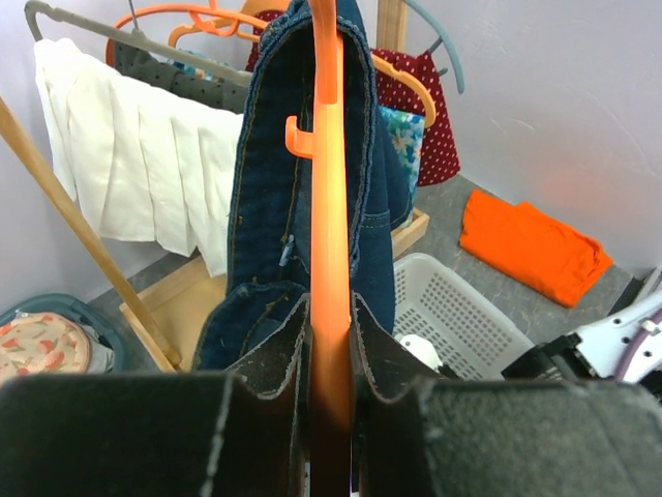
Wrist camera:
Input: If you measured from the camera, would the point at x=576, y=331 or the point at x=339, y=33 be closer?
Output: Between the point at x=339, y=33 and the point at x=576, y=331, the nearer to the camera turns out to be the point at x=339, y=33.
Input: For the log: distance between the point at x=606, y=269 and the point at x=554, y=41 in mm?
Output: Measured point to point, the point at x=606, y=269 and the point at x=554, y=41 are 458 millimeters apart.
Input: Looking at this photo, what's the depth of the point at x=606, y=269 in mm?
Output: The point at x=606, y=269 has a depth from the camera of 824 millimeters.
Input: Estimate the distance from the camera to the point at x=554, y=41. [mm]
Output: The point at x=554, y=41 appears at a camera distance of 734 millimeters.
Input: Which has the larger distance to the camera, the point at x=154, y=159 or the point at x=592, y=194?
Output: For the point at x=154, y=159 versus the point at x=592, y=194, the deeper object is the point at x=592, y=194.
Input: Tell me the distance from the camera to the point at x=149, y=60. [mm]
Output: The distance from the camera to the point at x=149, y=60 comes out to 519 millimeters.
